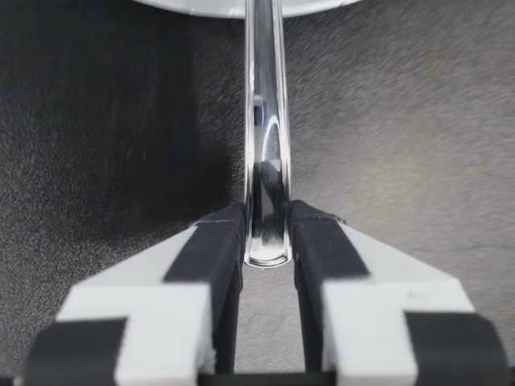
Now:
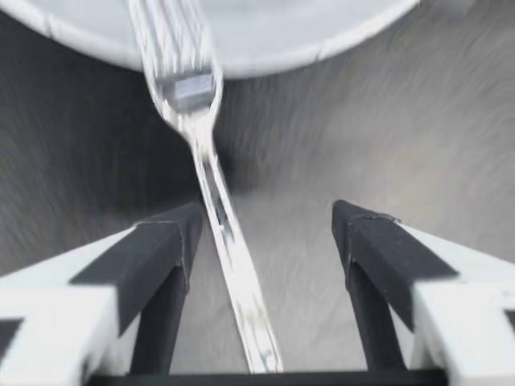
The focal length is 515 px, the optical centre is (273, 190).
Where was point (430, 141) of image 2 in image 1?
[455, 104]
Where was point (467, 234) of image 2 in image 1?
[488, 208]
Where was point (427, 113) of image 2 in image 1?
[453, 74]
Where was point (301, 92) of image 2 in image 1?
[321, 42]
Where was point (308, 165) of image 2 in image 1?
[325, 123]
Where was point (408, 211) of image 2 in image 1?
[428, 179]
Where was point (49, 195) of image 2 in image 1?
[39, 141]
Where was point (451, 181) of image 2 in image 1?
[474, 149]
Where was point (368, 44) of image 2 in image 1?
out of view
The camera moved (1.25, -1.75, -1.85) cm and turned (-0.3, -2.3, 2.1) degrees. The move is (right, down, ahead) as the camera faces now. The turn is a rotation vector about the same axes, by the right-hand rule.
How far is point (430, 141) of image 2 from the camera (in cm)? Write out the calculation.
In image 1: (455, 104)
Lens distortion: small
With the camera's turn undone = (455, 104) rotated by (0.3, 2.3, -2.1) degrees = (475, 93)
Shift in y = 93 − 141 = -48 px
Pixels from centre = 93 − 190 = -97 px
Depth = (focal length × move down − pixels from centre × move ahead) ÷ shift = (515 × (-1.75) − (-97) × (-1.85)) ÷ (-48) = (-901.25 − 179.45) ÷ (-48) = -1080.7 ÷ (-48) = 22.5 cm
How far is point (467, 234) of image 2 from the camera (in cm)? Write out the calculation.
In image 1: (488, 208)
Lens distortion: small
With the camera's turn undone = (488, 208) rotated by (0.3, 2.3, -2.1) degrees = (513, 197)
Shift in x = 513 − 467 = 46 px
Pixels from centre = 513 − 273 = 240 px
Depth = (focal length × move right − pixels from centre × move ahead) ÷ shift = (515 × 1.25 − 240 × (-1.85)) ÷ 46 = (643.75 − (-444)) ÷ 46 = 1087.75 ÷ 46 = 23.6 cm
